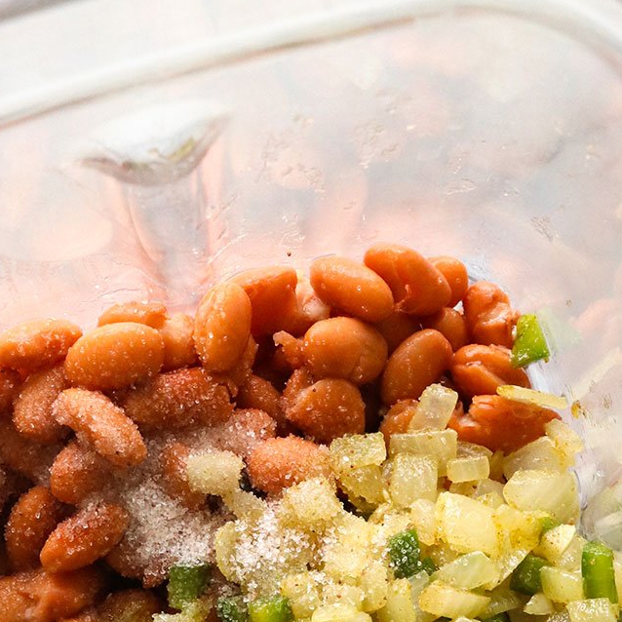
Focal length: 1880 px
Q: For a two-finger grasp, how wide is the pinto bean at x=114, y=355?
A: 9 millimeters.
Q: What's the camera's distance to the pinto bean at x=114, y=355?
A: 246 millimeters.
